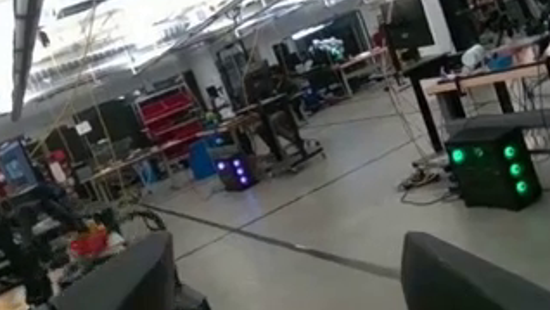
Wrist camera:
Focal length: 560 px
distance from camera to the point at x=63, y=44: 16.7 feet
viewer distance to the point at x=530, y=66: 10.6 feet
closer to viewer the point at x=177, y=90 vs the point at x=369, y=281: The point at x=369, y=281
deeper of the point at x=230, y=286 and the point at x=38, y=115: The point at x=38, y=115
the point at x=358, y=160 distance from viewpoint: 18.8 feet
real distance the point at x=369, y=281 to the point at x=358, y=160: 8.5 feet
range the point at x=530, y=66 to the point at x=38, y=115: 13.3 feet
